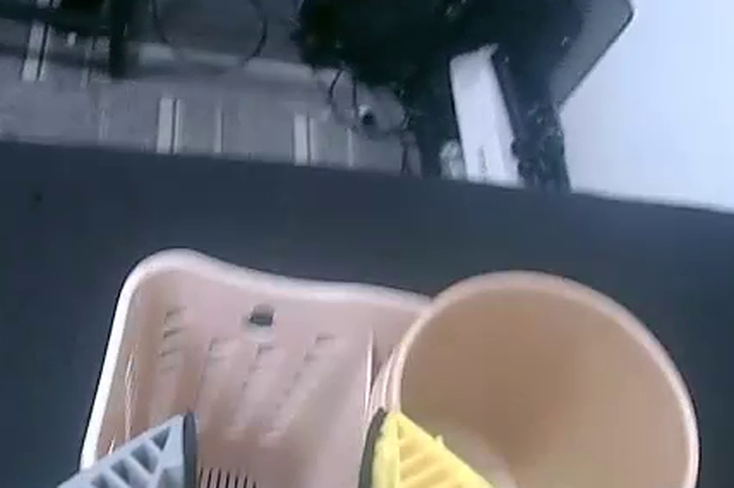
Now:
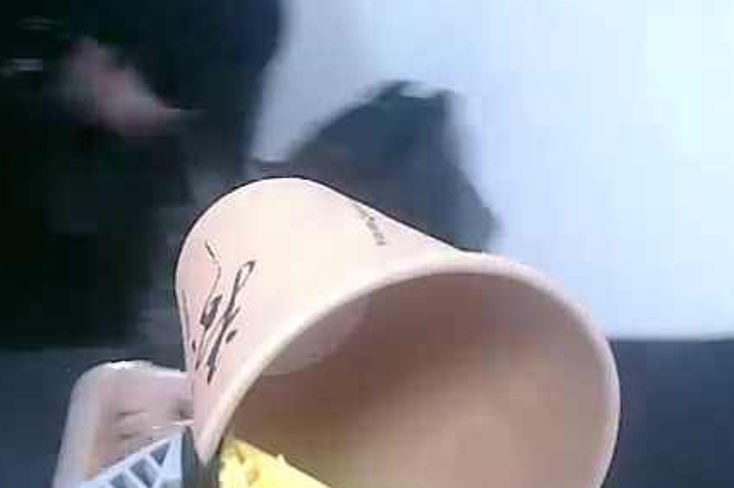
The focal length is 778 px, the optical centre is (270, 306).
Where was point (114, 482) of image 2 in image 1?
on the gripper
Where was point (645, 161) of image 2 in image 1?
out of view
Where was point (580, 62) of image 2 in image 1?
out of view
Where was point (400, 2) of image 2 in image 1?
out of view
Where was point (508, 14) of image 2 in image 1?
out of view
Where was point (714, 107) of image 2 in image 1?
out of view
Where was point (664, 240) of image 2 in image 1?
out of view
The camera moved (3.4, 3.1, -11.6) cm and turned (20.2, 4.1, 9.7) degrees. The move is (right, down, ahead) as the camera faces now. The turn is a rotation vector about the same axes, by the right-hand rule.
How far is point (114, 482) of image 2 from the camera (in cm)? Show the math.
Same point in image 1: it moves with the camera, so can't triangulate
Depth ≈ 11.3 cm
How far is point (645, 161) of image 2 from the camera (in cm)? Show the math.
Same point in image 1: out of view, so can't triangulate
Depth ≈ 85.7 cm
